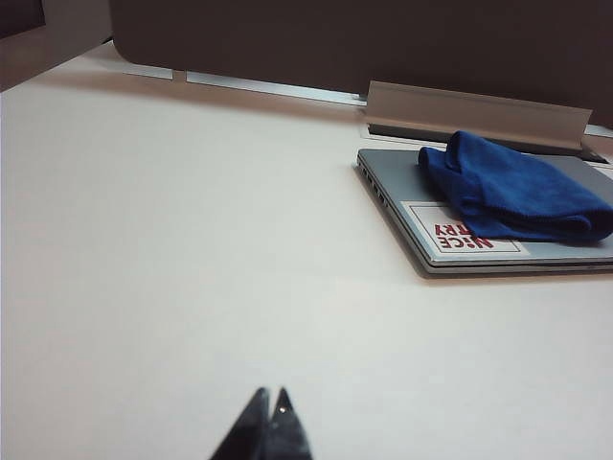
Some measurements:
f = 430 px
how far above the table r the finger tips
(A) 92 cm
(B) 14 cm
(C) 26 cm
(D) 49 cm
B
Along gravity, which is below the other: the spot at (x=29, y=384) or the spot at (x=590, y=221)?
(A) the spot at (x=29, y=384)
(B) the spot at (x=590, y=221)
A
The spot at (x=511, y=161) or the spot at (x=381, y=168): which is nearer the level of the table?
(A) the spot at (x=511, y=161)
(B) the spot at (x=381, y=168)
B
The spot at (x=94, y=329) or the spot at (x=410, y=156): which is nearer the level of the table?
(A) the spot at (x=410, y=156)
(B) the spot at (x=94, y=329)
B
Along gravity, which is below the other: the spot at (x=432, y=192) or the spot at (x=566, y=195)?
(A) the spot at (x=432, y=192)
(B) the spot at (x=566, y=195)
A
